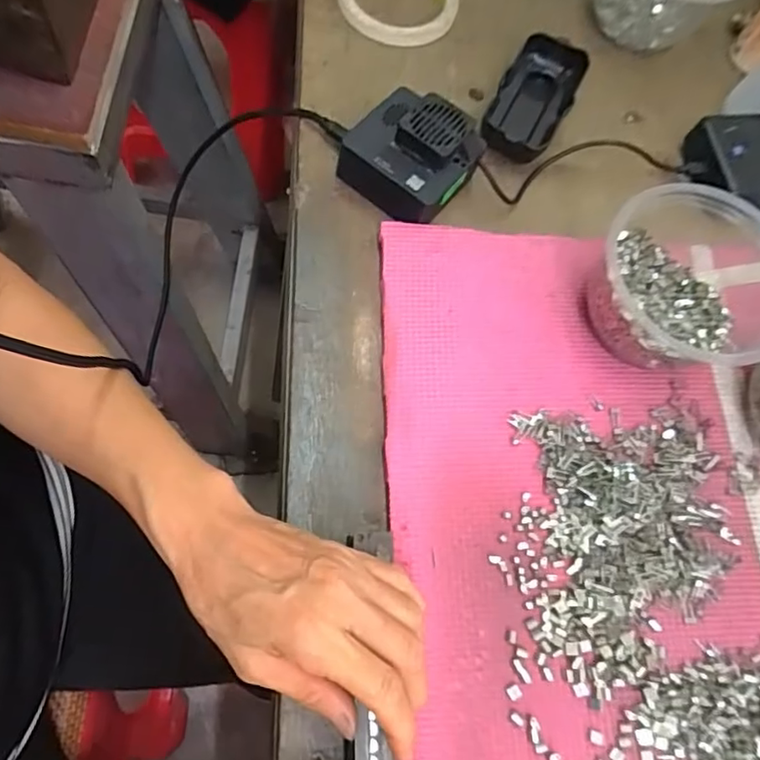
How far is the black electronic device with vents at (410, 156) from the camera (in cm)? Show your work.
Edges: (450, 102), (371, 204)
True size ≈ 8.9 cm
Size in pixels = √((450 - 371)² + (204 - 102)²) = 129 px
Focal length ≈ 580 px
Distance = focal length × true size / size in pixels = 580 × 8.9 / 129 = 40.0 cm
